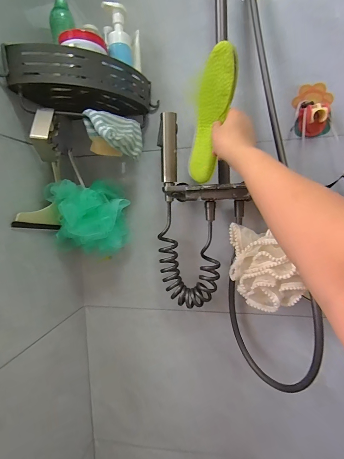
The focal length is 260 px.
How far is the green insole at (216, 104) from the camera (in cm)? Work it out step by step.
Edges: (227, 40), (193, 180)
Actual size ≈ 25.7 cm
Size in the image = √((227 - 193)² + (180 - 40)²) = 144 px
Distance from the camera = focal length × actual size / size in the image = 260 × 25.7 / 144 = 46.4 cm
